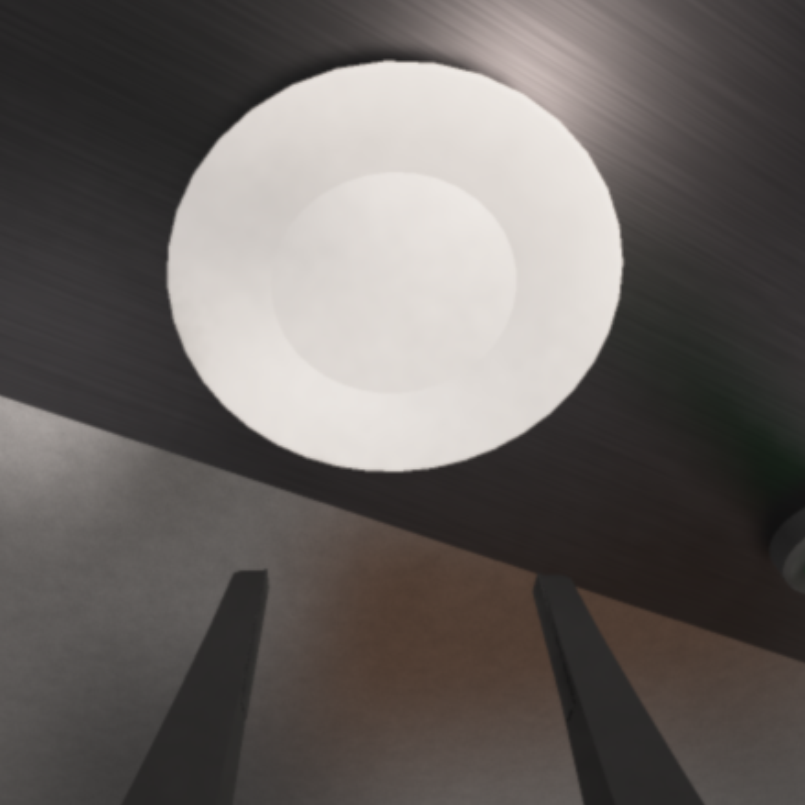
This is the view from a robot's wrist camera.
Operator: How far left or right should I steer the arm to line up with the spot at (244, 433)?
a: right: 0.084 m
b: left: 0.084 m
Robot: b
Operator: How far from the tips of my gripper is the plate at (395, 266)?
a: 0.094 m
b: 0.662 m
c: 0.180 m
d: 0.345 m
Robot: c
Operator: In the approach direction, what's the distance between the fingertips and the spot at (244, 433)?
a: 0.184 m
b: 0.377 m
c: 1.581 m
d: 0.772 m
Robot: a
